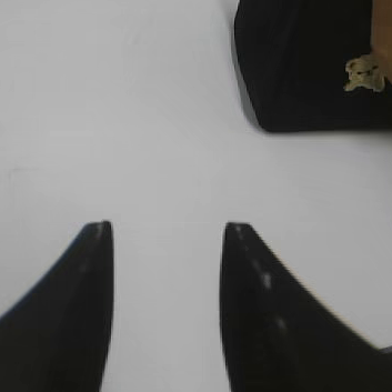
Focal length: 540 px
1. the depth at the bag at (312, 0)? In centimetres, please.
34.3 centimetres
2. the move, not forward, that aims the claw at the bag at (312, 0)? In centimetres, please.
9.2 centimetres to the right / 2.2 centimetres up
